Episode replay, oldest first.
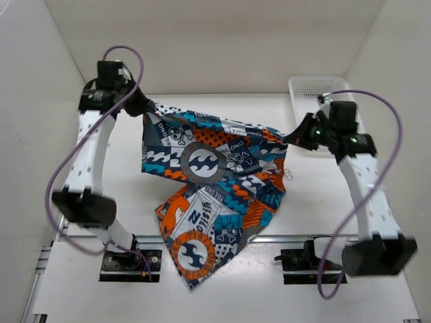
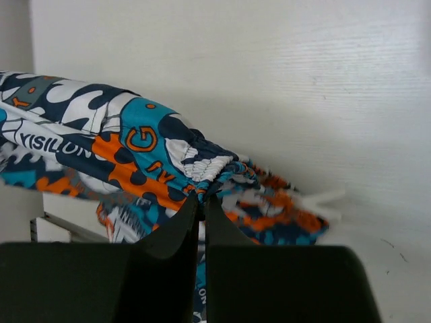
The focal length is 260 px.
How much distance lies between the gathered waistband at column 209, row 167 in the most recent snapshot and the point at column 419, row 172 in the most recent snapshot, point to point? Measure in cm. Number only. 28.1
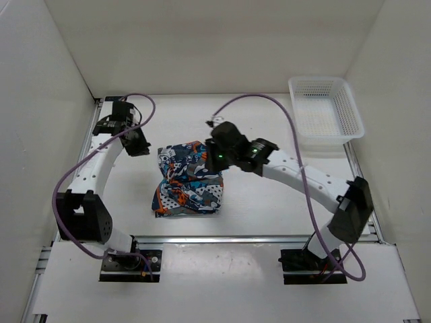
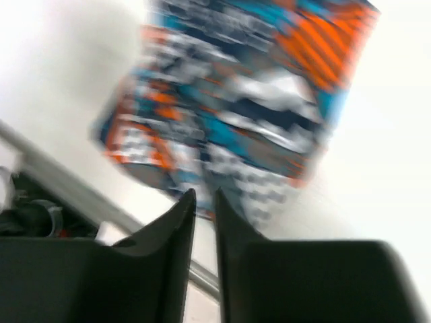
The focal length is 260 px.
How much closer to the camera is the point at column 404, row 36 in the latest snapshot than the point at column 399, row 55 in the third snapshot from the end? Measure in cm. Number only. 4.0
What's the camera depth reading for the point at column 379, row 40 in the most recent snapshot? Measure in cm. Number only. 26.2
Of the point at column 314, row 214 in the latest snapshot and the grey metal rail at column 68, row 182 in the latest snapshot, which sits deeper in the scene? grey metal rail at column 68, row 182 in the latest snapshot
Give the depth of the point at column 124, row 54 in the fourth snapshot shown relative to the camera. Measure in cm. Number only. 35.5
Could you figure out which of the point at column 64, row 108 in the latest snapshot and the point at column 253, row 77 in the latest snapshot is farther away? point at column 64, row 108 in the latest snapshot
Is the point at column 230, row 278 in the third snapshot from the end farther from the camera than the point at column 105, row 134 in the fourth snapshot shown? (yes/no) No
